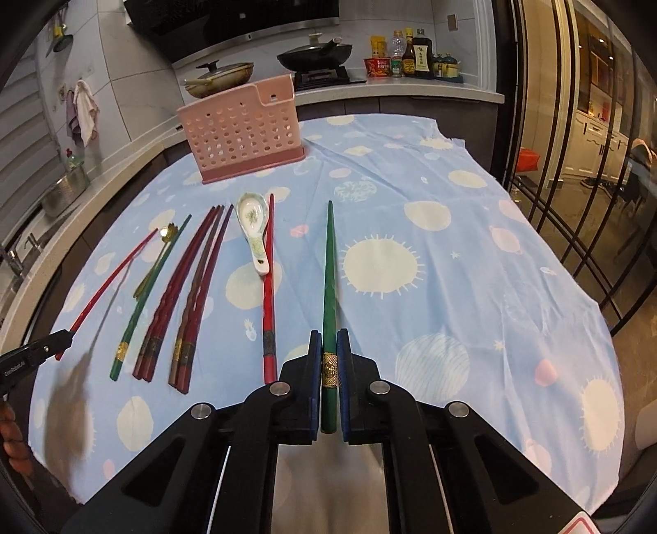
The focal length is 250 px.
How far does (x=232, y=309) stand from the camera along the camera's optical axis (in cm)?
19.5

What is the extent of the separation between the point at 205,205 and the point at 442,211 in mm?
310

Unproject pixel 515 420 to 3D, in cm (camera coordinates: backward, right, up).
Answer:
(-10.4, 11.2, -8.7)

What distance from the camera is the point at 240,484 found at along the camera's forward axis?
3.7 cm

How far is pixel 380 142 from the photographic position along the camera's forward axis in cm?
39.8

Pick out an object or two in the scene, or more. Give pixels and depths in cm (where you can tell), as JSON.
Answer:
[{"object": "green chopstick", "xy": [329, 279]}, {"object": "pink holder", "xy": [242, 132], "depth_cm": 33.0}]

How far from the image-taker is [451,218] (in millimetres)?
237

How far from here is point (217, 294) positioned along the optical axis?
0.682 feet

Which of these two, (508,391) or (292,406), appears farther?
(508,391)

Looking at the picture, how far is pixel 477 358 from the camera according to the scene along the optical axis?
13.8 centimetres

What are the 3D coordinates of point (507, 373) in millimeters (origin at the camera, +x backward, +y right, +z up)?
(-126, 114, -62)

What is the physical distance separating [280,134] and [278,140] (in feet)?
0.036

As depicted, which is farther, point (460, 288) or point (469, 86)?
point (469, 86)

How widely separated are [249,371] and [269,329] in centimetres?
3.4

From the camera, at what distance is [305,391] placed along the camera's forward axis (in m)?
0.075

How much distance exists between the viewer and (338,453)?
11.6 centimetres

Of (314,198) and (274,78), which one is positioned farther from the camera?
(274,78)

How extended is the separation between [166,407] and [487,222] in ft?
1.097
